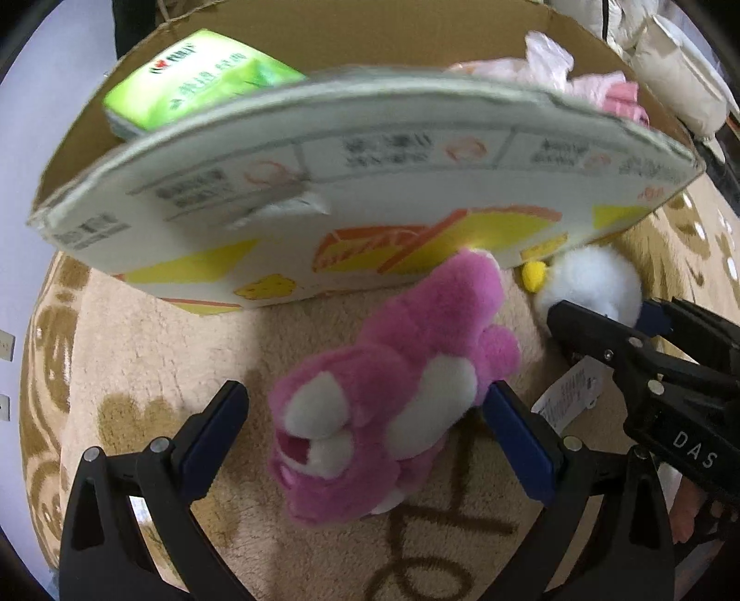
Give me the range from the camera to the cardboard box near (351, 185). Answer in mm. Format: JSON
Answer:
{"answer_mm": 56}
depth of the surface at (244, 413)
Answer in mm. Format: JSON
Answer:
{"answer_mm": 99}
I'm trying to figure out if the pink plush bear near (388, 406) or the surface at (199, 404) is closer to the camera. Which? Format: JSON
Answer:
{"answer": "pink plush bear near (388, 406)"}
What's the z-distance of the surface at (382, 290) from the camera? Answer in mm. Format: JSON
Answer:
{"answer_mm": 138}
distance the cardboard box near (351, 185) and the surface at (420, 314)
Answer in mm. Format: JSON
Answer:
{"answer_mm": 49}
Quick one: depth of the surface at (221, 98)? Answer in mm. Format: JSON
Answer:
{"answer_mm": 60}
